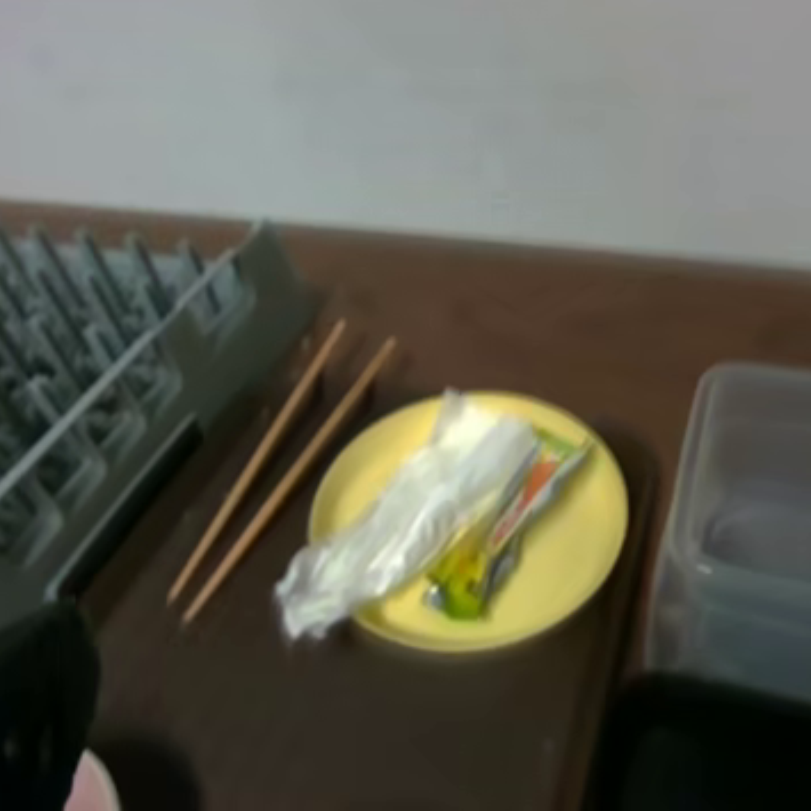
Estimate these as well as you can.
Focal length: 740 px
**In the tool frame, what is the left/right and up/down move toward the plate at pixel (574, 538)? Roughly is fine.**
right: 7cm / down: 18cm

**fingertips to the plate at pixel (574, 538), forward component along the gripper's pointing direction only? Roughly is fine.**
28cm

